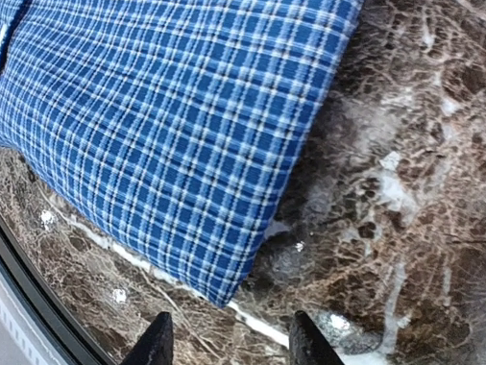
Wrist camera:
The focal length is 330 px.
- the blue checked shirt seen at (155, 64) vert. offset from the tool axis, wrist cam: 2.7 in up
- hand lateral shift for the blue checked shirt: 1.1 in to the left
- remaining end effector advance to the blue checked shirt: 2.0 in
